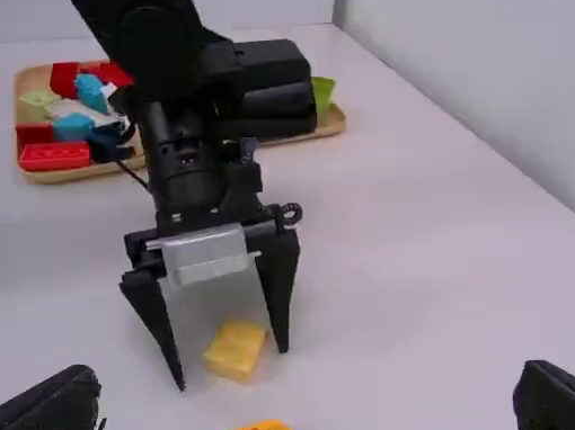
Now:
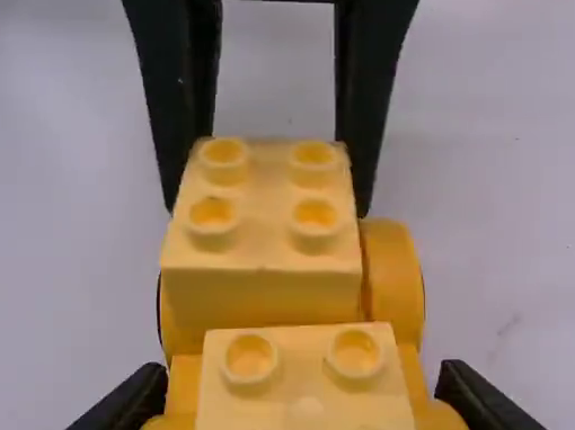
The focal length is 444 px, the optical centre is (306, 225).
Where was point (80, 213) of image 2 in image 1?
out of view
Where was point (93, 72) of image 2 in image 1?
[22, 334]
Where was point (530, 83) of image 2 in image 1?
[307, 265]
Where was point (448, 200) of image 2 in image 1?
[276, 376]
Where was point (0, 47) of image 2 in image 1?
out of view
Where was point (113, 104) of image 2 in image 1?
[53, 361]
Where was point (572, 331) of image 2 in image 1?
out of view
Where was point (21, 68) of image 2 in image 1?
out of view
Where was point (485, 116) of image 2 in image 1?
hidden
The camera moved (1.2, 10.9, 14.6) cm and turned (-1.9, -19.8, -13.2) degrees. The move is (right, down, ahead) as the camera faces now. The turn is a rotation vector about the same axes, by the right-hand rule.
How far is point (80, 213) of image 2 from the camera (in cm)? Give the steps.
Same point in image 1: out of view, so can't triangulate
Estimated depth ~ 15.2 cm
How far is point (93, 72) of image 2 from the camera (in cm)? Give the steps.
Same point in image 1: (22, 334)
Lens distortion: small
Without the rotation = (22, 334) rotated by (1.9, 19.8, 13.2) degrees = (192, 263)
Shift in y = 263 - 72 = 191 px
Pixels from centre = 263 - 225 = 38 px
Depth = (focal length * move down - pixels from centre * move ahead) / shift = (444 * 10.9 - 38 * 14.6) / 191 = (4839.6 - 554.8) / 191 = 4284.8 / 191 = 22.4 cm
